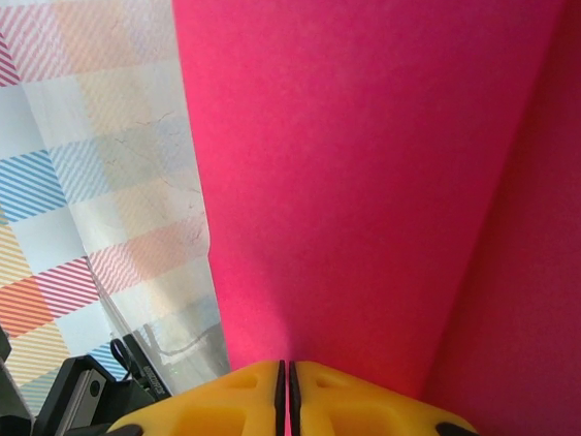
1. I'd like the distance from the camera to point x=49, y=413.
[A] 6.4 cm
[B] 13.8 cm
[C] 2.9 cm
B
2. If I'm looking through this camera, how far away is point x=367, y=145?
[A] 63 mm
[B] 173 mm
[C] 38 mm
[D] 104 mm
A
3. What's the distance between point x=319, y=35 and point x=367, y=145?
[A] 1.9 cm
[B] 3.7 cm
A
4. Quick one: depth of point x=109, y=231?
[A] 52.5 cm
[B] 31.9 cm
B
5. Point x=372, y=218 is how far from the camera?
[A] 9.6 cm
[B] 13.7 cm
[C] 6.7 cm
C
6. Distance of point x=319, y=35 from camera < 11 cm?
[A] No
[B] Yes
B
